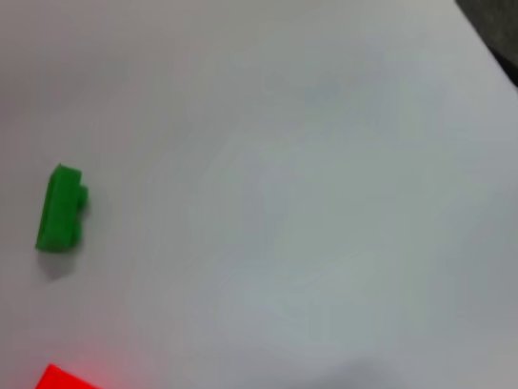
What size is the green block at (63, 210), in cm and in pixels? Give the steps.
Physical size ~ 3.3 cm
Edges: (56, 251), (72, 169)
Size in the image = sqrt((72 - 56)**2 + (251 - 169)**2) = 84 px
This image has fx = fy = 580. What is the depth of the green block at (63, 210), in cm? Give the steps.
Depth = focal length * physical size / size in the image = 580 * 3.3 / 84 = 22.8 cm
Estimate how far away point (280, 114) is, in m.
0.26
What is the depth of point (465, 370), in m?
0.22
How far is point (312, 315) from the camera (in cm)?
22.8
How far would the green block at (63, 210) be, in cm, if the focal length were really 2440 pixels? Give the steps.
Depth = focal length * physical size / size in the image = 2440 * 3.3 / 84 = 95.9 cm
